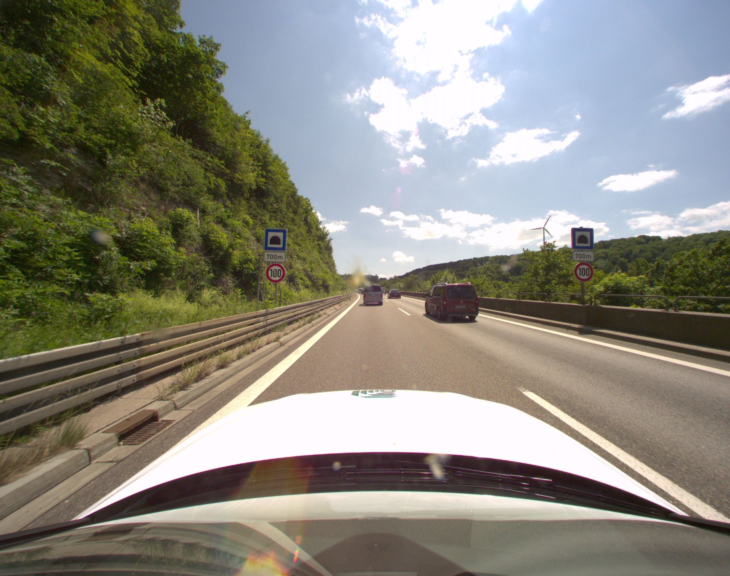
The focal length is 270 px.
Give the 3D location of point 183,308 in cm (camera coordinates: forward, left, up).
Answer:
(837, 573, -66)

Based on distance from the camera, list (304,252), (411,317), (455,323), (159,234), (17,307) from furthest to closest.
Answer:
(304,252) > (411,317) > (455,323) > (159,234) > (17,307)

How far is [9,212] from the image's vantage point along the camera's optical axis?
5.51 m

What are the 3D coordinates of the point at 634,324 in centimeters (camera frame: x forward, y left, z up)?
(800, -775, -112)

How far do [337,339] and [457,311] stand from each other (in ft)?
20.4

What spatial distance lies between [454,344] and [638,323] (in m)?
5.48

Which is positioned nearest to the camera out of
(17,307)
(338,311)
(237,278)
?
(17,307)

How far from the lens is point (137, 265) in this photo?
705cm

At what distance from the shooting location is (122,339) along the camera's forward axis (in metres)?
3.46

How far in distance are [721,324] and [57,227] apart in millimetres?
14518

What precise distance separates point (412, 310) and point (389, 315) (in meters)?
3.68

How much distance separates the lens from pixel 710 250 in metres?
11.4

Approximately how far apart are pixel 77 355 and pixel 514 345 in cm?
826

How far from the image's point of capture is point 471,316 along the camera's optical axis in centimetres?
1252

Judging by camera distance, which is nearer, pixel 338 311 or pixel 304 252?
pixel 338 311

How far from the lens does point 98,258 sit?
6806 millimetres

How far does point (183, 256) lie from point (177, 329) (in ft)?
18.6

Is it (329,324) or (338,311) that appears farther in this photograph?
(338,311)

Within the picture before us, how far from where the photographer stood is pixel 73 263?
6163 millimetres

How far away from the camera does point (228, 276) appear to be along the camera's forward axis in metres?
13.0

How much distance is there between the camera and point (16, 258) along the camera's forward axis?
489cm

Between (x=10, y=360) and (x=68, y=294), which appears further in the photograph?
(x=68, y=294)

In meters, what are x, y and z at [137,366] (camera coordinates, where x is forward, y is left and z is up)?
(3.68, 3.13, -1.07)
